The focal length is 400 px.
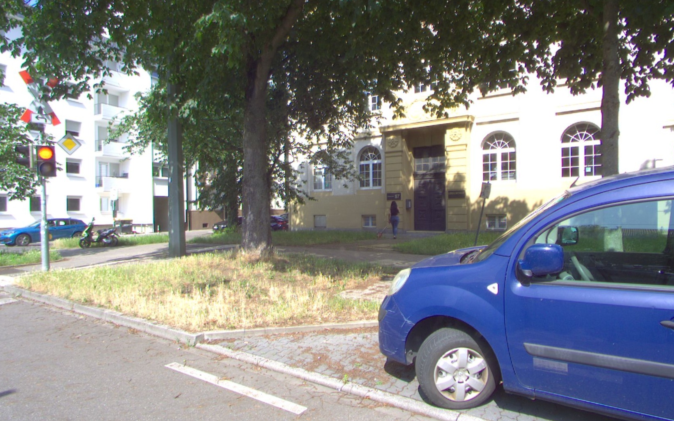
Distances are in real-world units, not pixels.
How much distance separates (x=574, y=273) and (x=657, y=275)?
151cm

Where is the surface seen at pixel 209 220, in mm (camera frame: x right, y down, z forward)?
(-12373, 869, 38165)

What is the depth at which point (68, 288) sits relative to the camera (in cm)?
678

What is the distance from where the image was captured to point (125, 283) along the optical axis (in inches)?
272

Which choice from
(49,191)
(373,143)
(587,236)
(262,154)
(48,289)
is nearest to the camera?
(587,236)

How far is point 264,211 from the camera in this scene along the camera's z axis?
9.92m

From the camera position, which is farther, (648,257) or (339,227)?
(339,227)

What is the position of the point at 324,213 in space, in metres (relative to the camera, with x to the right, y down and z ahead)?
(-0.75, 0.20, 23.64)

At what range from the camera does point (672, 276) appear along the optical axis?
3.39 m

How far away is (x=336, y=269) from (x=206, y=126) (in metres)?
9.61

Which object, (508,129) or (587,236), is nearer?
(587,236)

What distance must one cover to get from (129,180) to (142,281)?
94.9 ft

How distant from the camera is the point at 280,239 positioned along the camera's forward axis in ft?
53.8

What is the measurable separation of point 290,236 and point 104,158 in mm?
23236

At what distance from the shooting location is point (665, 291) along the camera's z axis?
350 cm

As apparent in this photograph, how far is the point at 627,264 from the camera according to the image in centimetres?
362

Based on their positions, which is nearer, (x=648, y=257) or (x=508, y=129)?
(x=648, y=257)

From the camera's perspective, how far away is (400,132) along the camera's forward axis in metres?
20.6

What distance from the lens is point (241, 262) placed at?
9.04 m

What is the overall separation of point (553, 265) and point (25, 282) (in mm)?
9001

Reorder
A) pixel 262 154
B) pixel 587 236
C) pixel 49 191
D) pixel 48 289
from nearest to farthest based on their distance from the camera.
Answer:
pixel 587 236, pixel 48 289, pixel 262 154, pixel 49 191

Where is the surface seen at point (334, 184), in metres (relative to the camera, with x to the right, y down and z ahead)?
(-0.18, -1.45, 23.28)

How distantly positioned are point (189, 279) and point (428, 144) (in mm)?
15550
